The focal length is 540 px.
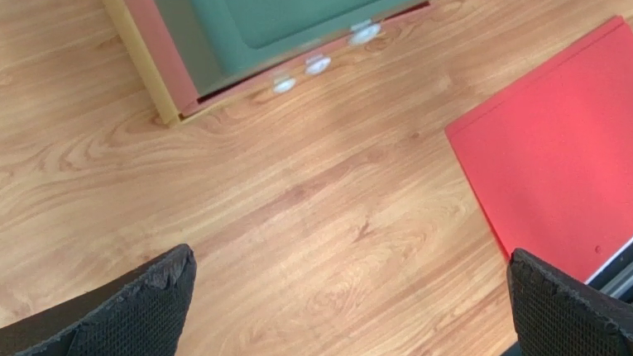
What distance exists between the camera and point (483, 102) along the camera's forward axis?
1.870ft

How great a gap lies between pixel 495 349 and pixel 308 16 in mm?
450

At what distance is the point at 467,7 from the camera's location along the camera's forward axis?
565mm

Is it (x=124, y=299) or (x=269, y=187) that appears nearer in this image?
(x=124, y=299)

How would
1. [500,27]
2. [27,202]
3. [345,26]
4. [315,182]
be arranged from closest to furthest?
[345,26] → [27,202] → [315,182] → [500,27]

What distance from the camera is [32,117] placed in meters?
0.408

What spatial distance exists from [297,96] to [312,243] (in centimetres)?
13.4

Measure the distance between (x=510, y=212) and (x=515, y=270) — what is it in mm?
467

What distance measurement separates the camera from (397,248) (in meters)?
0.524

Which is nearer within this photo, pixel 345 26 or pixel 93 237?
pixel 345 26

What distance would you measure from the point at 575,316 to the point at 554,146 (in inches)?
21.91

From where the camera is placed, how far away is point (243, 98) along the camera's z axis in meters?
0.470

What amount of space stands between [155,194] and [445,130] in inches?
11.44

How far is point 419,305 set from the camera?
1.747ft

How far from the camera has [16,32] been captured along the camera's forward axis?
1.332 feet

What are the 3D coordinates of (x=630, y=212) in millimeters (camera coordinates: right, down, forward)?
(396, 44, 649)

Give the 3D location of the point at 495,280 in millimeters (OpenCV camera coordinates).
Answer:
(194, 112, 570)

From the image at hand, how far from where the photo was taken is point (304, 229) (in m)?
0.487

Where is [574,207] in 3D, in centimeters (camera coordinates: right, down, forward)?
(30.4, 3.5, 61.2)

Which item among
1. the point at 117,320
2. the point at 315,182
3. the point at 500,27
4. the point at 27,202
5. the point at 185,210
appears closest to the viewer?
the point at 117,320

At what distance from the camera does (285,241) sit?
48.0 centimetres

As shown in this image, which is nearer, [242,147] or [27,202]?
[27,202]

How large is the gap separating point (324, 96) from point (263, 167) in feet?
0.291
